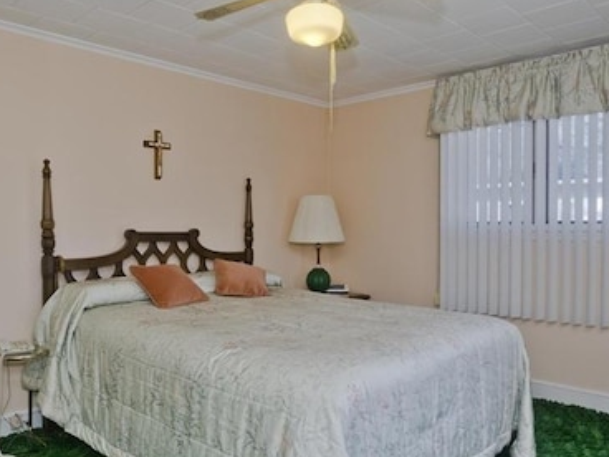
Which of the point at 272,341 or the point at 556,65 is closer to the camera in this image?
the point at 272,341

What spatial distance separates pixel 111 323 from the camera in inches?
111

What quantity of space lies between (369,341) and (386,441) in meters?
0.47

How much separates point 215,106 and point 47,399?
254 cm

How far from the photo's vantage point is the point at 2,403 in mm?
3288

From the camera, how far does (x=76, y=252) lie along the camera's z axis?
359 cm

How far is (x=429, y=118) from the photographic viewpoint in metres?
4.44

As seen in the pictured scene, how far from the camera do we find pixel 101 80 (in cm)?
373

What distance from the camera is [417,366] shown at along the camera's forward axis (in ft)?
6.98

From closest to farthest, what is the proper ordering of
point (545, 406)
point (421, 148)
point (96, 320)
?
point (96, 320) < point (545, 406) < point (421, 148)

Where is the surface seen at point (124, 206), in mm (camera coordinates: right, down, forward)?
(-1286, -156, 3841)

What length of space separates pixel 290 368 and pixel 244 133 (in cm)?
302

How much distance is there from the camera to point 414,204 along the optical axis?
15.3 ft

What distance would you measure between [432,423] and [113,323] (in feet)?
5.62

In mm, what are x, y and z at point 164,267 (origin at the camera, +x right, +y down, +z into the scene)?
(-928, 263, 3541)

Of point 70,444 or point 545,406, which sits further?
point 545,406

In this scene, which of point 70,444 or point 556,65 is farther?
point 556,65

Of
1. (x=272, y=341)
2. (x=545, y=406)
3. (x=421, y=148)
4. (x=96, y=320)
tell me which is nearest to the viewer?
(x=272, y=341)

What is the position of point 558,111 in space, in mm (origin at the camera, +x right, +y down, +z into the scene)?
(1784, -814, 3668)

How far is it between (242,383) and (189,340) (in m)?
0.50

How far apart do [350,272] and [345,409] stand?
3407mm

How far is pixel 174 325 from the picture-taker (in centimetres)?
270

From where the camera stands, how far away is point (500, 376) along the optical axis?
8.53ft
